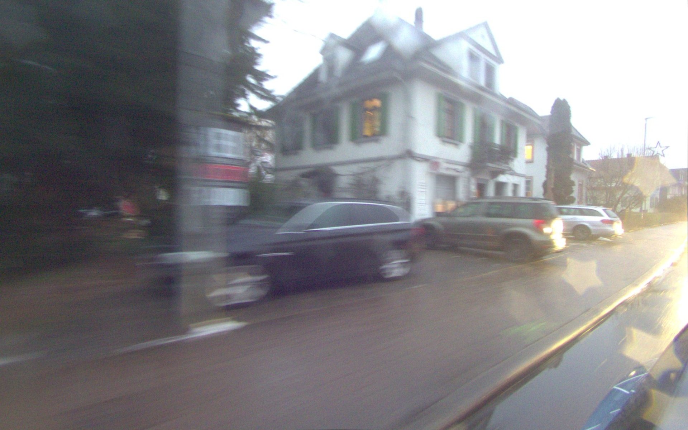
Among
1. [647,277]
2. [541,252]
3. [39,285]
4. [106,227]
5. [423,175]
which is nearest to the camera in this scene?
[39,285]

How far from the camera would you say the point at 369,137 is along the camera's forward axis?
14980 mm

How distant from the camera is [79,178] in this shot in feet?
21.5

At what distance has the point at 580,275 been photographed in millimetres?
7607

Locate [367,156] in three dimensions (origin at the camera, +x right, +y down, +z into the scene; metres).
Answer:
(1.18, -2.23, 15.18)

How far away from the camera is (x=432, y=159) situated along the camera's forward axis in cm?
1390

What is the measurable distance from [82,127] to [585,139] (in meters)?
32.6

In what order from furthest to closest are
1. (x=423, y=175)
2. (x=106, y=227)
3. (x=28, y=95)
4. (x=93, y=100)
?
(x=423, y=175) > (x=106, y=227) > (x=93, y=100) > (x=28, y=95)

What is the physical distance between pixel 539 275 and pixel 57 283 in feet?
28.5

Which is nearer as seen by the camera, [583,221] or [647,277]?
[647,277]

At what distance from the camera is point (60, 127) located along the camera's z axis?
15.6 ft

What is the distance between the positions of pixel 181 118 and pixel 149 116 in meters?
0.51

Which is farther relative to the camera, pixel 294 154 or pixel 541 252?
pixel 294 154

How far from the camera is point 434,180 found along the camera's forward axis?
14234 mm

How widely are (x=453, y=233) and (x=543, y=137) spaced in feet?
67.8

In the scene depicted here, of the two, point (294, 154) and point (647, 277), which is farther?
point (294, 154)

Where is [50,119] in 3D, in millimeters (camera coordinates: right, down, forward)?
(-3884, -1187, 4784)

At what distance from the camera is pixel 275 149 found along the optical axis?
2061 cm

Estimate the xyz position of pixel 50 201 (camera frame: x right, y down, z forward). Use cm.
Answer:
(-512, -16, 631)

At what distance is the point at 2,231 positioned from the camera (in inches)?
222

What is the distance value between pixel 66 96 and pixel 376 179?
36.7ft

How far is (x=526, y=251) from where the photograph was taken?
31.8 ft

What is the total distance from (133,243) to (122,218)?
624 centimetres
